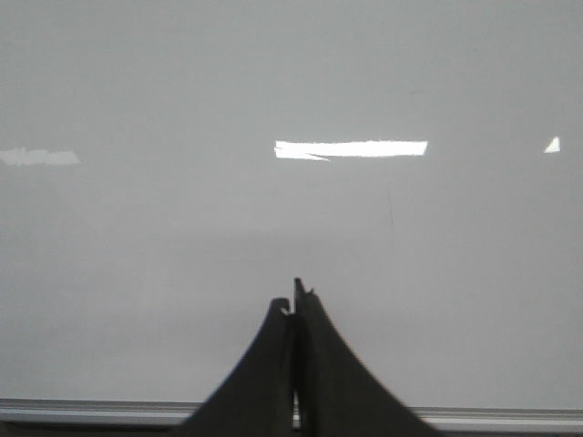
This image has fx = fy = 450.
How far must the fingertips go to be at the rail seen at (92, 411) (mm)? Digits only. -> 322
How far must the fingertips go to be at the faint thin dark stroke seen at (391, 212) (mm)? Digits only. -> 246
